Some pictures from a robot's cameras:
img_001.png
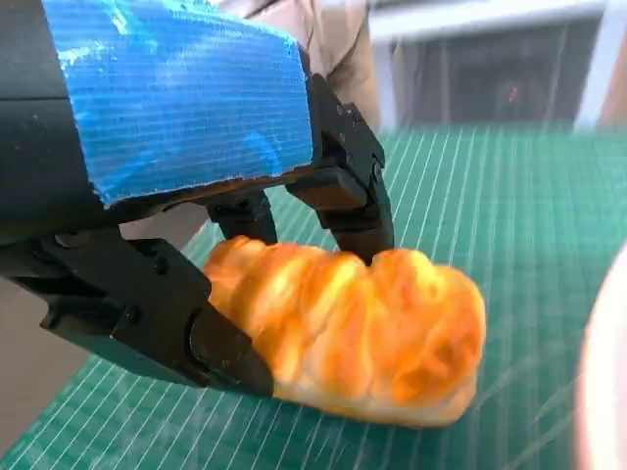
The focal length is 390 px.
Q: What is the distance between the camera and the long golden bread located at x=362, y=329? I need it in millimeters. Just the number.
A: 117
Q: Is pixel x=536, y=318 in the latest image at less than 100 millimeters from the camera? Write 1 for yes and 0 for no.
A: 0
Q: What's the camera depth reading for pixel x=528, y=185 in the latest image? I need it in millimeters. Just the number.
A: 241
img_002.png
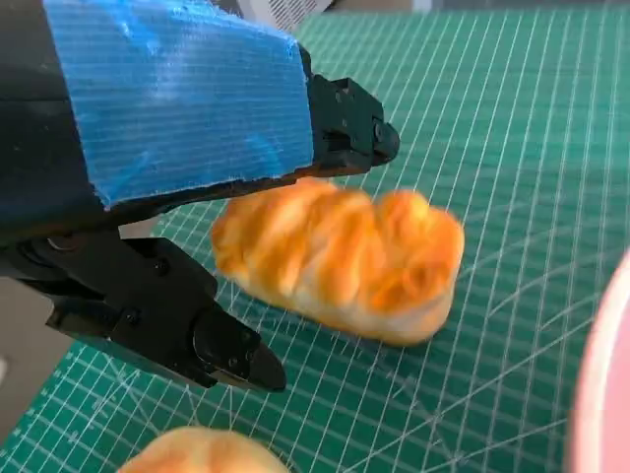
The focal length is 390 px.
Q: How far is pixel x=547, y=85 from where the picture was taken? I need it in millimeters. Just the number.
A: 221
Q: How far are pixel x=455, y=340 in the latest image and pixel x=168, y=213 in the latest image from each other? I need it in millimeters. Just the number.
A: 181
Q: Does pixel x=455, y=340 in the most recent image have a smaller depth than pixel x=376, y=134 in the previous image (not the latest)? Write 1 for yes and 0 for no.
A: 1
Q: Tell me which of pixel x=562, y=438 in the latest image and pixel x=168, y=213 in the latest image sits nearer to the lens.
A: pixel x=562, y=438 in the latest image
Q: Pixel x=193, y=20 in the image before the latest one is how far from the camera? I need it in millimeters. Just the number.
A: 61
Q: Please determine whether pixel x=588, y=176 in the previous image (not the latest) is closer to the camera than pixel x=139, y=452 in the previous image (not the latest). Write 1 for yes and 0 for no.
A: 0
